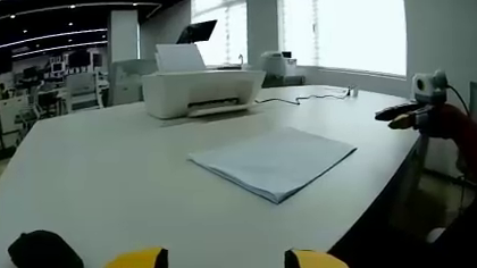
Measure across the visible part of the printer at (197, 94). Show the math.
Real size ≈ 43.1 cm
Opposite edges: (143, 96), (257, 92)
Size in the image = √((257 − 143)² + (96 − 92)²) = 114 px
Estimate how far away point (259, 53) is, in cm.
336.3
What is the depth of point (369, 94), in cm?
152.5
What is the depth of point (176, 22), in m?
5.065
